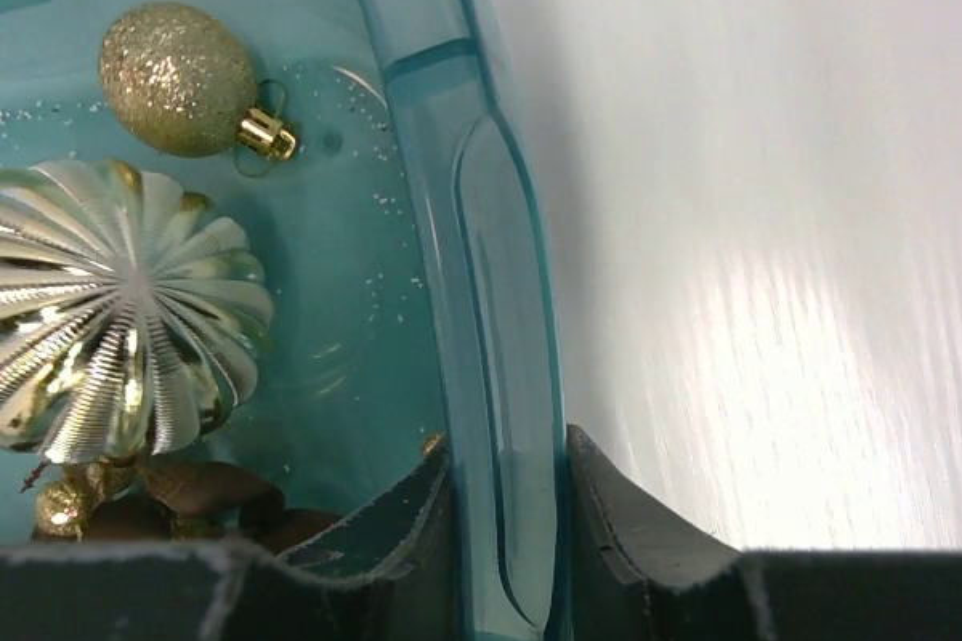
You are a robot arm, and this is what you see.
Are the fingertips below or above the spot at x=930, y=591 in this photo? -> Above.
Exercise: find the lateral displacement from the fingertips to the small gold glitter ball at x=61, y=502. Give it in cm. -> 11.3 centimetres to the left.
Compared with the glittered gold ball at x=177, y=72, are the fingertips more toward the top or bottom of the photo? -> Bottom.
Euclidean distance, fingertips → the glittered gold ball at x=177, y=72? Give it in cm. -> About 11.9 centimetres.
